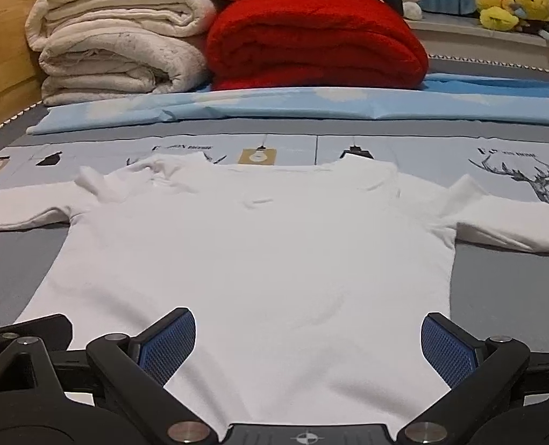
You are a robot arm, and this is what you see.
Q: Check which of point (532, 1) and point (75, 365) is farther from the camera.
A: point (532, 1)
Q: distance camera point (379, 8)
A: Point (379, 8) sits about 36.2 inches away.
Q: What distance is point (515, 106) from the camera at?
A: Somewhere near 31.8 inches.
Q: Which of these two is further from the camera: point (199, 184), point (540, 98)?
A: Point (540, 98), it's more distant.
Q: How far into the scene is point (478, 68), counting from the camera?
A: Looks like 46.6 inches.
